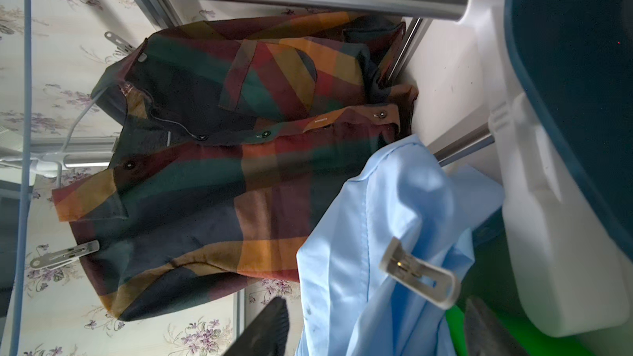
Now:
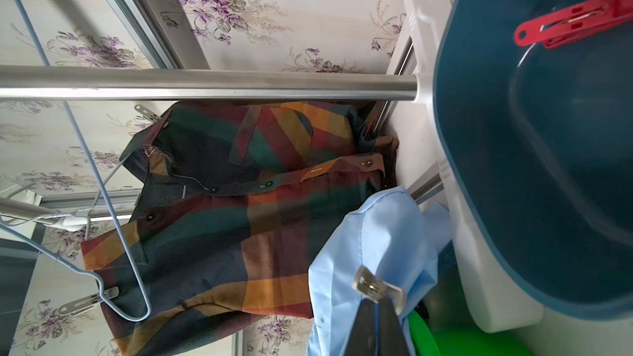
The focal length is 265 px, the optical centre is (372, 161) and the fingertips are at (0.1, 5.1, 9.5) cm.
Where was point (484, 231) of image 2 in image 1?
[596, 197]
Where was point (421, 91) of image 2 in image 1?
[473, 3]
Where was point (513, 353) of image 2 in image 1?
out of view
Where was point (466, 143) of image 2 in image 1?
[556, 71]
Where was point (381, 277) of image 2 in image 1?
[410, 252]
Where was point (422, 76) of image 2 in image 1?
out of view
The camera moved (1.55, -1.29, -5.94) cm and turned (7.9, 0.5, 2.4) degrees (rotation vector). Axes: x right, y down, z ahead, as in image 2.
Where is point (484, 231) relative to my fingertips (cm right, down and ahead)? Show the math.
In image 1: (596, 197)
Lens distortion: small
With the camera's turn undone = (596, 197) rotated by (-7.9, -0.5, -2.4) degrees = (600, 225)
Parallax in x = 600 − 484 = 116 px
Pixels from centre = 600 − 372 = 228 px
Depth = (focal length × move right − pixels from centre × move ahead) / parallax = (265 × 1.55 − 228 × (-5.94)) / 116 = (410.75 − (-1354.32)) / 116 = 1765.07 / 116 = 15.2 cm
Right of the camera ≈ 6.4 cm
Down from the camera ≈ 3.7 cm
Offset = (right, down, depth) − fingertips = (6.4, 3.7, 15.2) − (0.1, 5.1, 9.5) = (6.3, -1.4, 5.7) cm
If I closed now, would that point be between the fingertips? no
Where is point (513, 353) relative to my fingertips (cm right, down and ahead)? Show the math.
In image 1: out of view, so can't triangulate
Estimated depth ≈ 18.8 cm
Right of the camera ≈ 10.0 cm
Down from the camera ≈ 12.7 cm
Offset = (right, down, depth) − fingertips = (10.0, 12.7, 18.8) − (0.1, 5.1, 9.5) = (9.9, 7.6, 9.3) cm
If I closed now, would that point be between the fingertips? no
